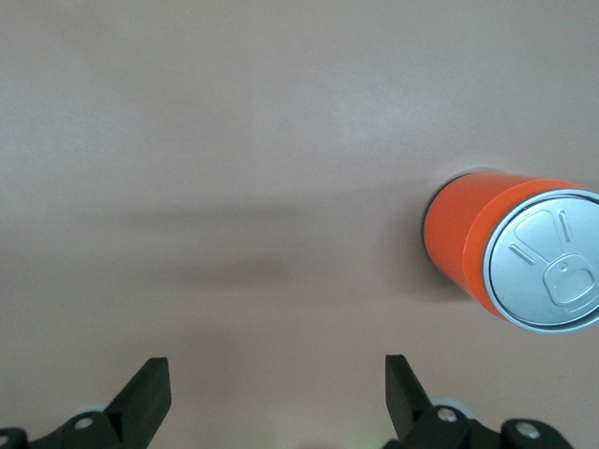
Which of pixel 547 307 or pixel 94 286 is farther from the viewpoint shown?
pixel 94 286

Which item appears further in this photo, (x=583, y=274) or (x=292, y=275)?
(x=292, y=275)

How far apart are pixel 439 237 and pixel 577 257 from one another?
166mm

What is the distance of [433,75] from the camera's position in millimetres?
550

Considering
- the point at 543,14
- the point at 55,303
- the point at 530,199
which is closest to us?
the point at 530,199

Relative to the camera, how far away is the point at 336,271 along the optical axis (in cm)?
61.2

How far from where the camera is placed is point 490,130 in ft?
1.841

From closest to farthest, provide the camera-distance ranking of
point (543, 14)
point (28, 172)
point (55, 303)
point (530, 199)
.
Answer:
1. point (530, 199)
2. point (543, 14)
3. point (28, 172)
4. point (55, 303)

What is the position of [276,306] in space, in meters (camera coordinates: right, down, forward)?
(-0.039, 0.140, 0.628)

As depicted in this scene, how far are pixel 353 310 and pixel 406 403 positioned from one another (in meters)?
0.517

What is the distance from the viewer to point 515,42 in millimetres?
537

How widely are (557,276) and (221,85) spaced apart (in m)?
0.513

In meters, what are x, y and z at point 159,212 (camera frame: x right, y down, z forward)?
(-0.230, -0.020, 0.605)

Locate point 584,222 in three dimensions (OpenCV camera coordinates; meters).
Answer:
(0.302, -0.002, 0.384)

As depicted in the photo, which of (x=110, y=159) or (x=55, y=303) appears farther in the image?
(x=55, y=303)

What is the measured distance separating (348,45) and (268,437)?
2.261ft

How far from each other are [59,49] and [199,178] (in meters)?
0.287

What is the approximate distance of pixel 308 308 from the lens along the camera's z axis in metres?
0.626

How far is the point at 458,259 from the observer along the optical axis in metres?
0.453

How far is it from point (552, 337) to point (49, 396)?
90.9 centimetres

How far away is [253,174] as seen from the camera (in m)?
0.588

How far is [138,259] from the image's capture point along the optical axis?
24.46 inches

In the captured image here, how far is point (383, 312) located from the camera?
24.51 inches
